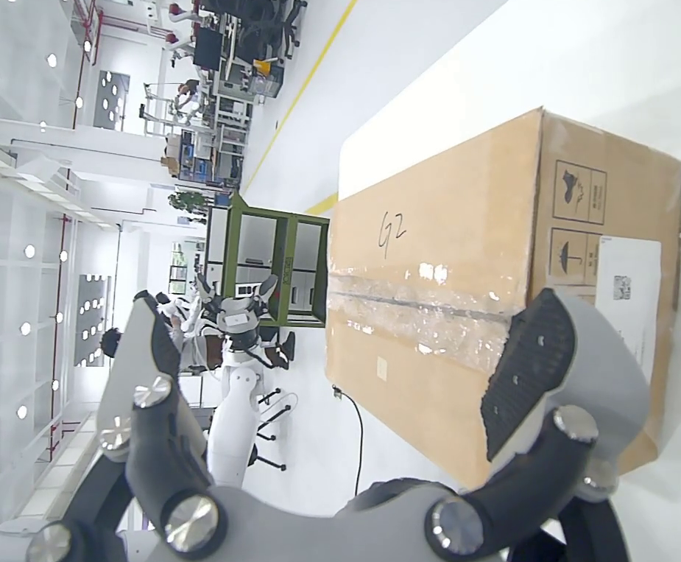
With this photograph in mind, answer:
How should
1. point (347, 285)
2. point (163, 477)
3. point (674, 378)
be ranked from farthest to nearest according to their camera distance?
point (347, 285) → point (674, 378) → point (163, 477)

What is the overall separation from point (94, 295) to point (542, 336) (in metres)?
7.454

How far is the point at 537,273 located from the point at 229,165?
20.472 ft

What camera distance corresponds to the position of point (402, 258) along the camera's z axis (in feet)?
1.041

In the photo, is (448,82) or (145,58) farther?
(145,58)

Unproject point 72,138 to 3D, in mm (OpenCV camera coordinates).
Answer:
(-3671, -1935, 4647)

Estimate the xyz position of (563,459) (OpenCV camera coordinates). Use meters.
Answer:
(0.042, 0.034, 0.063)

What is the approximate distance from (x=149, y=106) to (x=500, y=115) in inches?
271.28

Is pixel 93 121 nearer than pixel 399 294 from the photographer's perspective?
No

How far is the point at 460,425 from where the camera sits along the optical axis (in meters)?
0.241

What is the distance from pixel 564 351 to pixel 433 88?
594mm

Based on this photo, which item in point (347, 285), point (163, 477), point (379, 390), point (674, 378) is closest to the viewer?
point (163, 477)

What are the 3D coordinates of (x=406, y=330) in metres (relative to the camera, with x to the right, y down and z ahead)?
(0.056, 0.045, 0.308)

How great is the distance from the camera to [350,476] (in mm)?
1989

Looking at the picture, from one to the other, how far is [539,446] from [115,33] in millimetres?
8036

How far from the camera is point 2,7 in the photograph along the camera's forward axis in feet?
12.063

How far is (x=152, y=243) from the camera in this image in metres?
6.220

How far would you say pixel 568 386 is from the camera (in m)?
0.072

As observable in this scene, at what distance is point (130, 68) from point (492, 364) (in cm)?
762.7

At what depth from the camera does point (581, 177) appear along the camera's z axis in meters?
0.201

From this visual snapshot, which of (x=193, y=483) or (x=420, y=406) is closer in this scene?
(x=193, y=483)

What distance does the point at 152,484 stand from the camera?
6.3 centimetres

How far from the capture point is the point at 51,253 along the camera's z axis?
5.751 m
